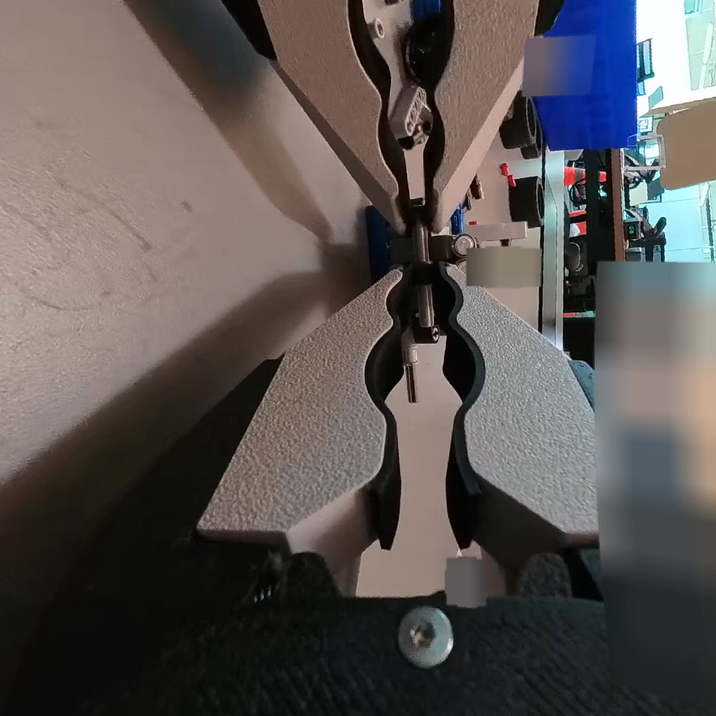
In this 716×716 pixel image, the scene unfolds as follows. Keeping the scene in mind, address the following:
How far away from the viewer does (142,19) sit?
0.101 m

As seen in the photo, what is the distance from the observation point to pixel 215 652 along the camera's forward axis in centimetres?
5.4

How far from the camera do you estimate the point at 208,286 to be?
0.118 meters

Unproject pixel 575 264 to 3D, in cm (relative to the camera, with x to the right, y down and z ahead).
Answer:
(123.6, -53.0, 242.3)

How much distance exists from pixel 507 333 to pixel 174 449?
67 millimetres

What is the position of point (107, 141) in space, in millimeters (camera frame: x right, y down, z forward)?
(-49, -44, 97)

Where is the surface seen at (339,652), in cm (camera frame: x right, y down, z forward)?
(-0.1, 3.0, 5.2)

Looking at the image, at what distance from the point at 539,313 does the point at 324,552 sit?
455mm

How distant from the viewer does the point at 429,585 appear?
0.759ft

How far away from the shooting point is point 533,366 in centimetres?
8.9

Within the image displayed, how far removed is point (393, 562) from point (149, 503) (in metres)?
0.148

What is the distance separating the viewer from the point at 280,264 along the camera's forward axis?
0.140m

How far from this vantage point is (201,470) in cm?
7.8

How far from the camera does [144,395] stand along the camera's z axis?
10.6 centimetres

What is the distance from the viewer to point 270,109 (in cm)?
13.4

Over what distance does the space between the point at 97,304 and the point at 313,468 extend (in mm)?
55

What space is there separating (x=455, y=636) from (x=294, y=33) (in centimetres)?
11.2
